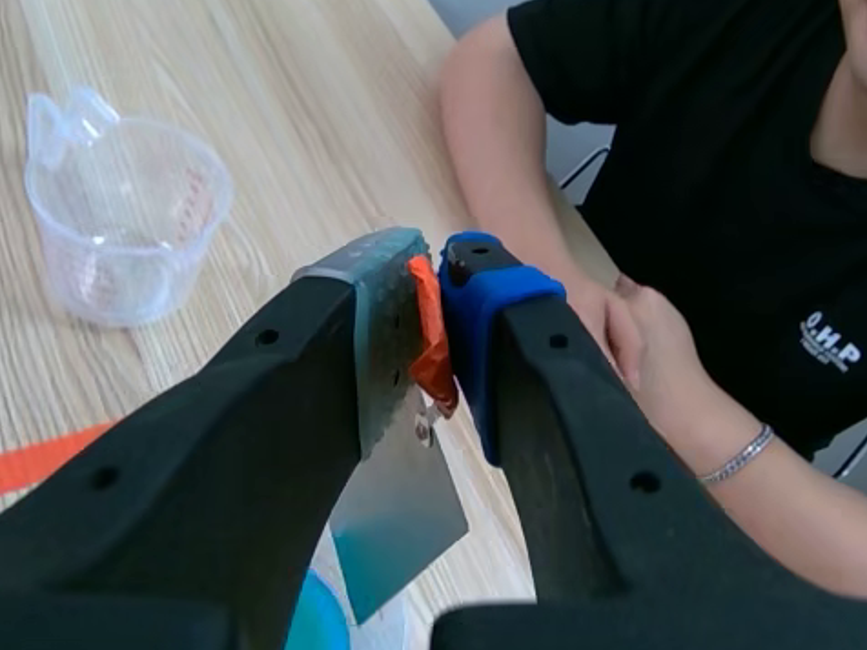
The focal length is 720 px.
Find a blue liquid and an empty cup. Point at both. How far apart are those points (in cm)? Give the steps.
Blue liquid: at (314, 638), depth: about 31.9 cm
Empty cup: at (119, 212), depth: about 42.8 cm
Difference across the image: about 24.6 cm
Depth difference = 42.8 - 31.9 = 10.9 cm
Distance = sqrt(difference across the image^2 + depth difference^2) = sqrt(24.6^2 + 10.9^2) = 26.9 cm
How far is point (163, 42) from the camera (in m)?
0.553
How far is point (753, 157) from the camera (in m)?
0.560
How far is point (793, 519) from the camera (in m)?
0.474
